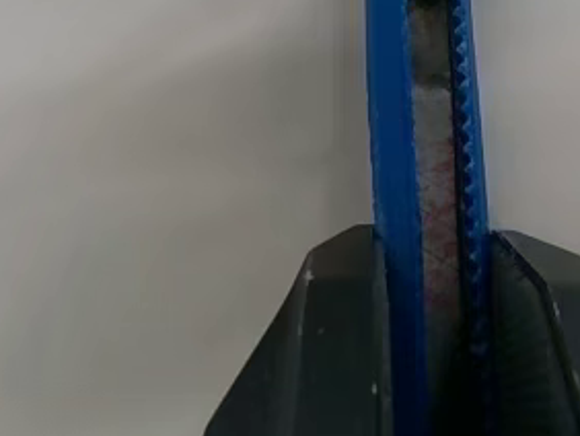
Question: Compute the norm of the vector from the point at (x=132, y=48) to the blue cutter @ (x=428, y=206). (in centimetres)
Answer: 4.4

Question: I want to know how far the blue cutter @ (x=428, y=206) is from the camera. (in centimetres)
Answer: 9.6

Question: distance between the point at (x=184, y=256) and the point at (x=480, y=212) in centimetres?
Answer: 3.7

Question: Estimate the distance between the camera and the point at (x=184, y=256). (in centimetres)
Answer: 10.3

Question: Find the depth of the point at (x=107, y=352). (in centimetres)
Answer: 9.9

